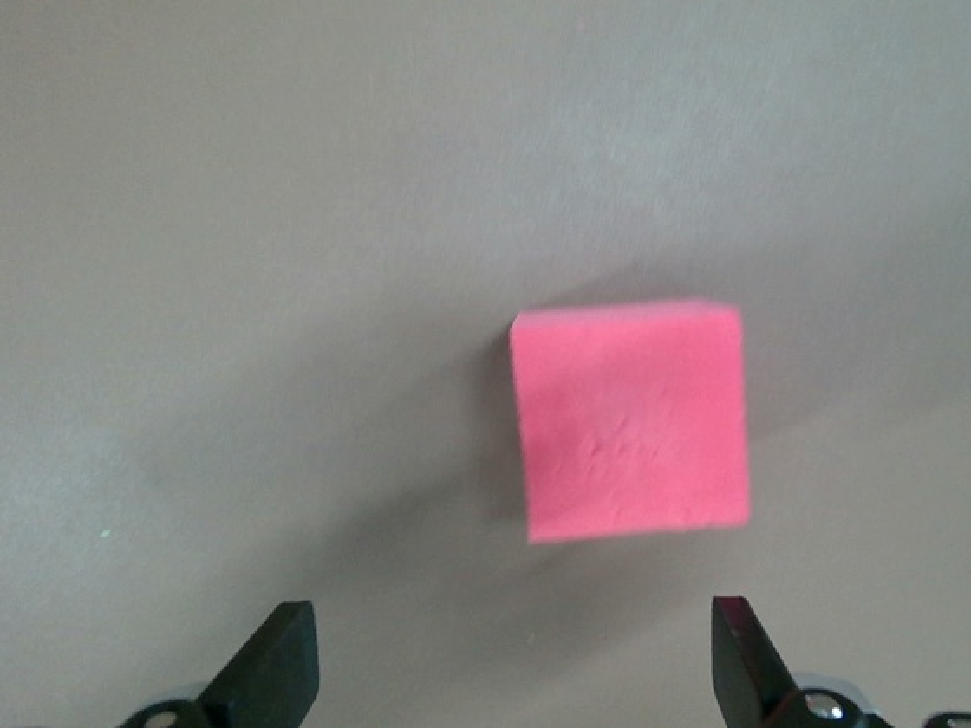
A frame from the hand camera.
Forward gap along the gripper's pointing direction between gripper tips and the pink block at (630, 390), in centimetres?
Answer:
2.6 centimetres
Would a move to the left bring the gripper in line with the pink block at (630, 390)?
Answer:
Nope
